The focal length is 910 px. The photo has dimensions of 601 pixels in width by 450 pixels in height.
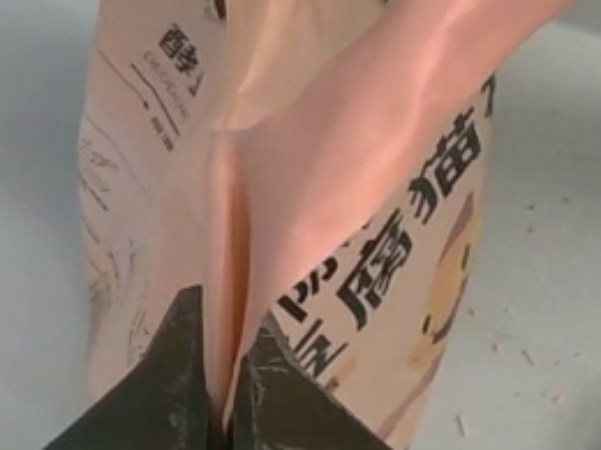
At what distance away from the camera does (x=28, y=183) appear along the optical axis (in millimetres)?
413

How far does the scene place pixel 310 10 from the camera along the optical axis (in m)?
0.14

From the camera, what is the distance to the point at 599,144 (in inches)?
14.92

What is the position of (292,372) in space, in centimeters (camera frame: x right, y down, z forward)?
(-0.1, 1.7, 10.8)

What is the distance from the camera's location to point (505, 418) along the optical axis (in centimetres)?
37.3

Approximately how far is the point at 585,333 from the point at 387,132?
301 mm

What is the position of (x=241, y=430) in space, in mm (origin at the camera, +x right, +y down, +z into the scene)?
(-6, 21, 91)

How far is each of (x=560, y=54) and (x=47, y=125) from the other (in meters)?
0.23

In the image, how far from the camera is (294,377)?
0.351 feet

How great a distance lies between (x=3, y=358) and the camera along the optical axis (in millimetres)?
405

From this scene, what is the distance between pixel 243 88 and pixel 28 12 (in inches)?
12.79

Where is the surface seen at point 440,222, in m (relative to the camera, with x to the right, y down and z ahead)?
(0.030, -0.001, 0.197)

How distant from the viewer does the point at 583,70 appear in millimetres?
383

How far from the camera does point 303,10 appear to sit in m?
0.14

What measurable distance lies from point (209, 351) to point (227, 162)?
0.95 inches

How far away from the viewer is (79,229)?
40.6cm
